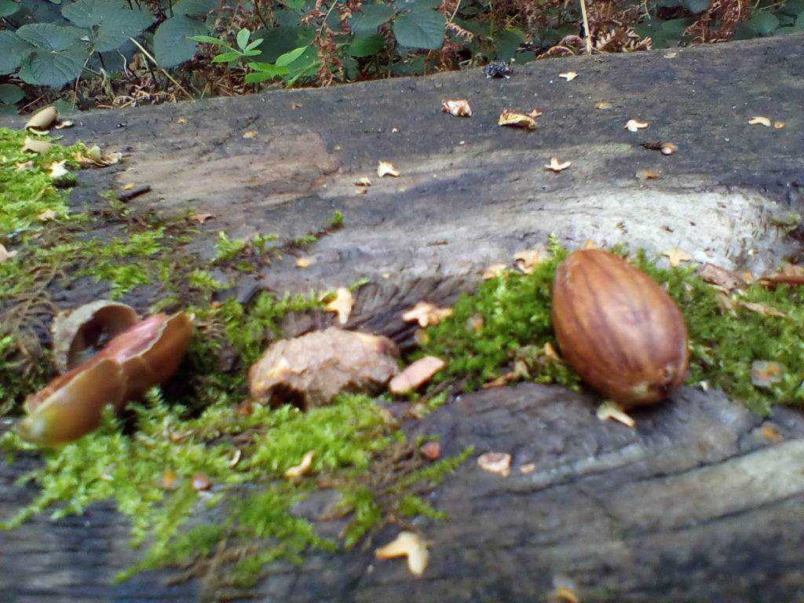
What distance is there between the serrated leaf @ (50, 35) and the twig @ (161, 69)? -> 0.144 meters
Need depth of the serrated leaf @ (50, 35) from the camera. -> 0.452 meters
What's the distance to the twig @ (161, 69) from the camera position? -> 0.593 meters
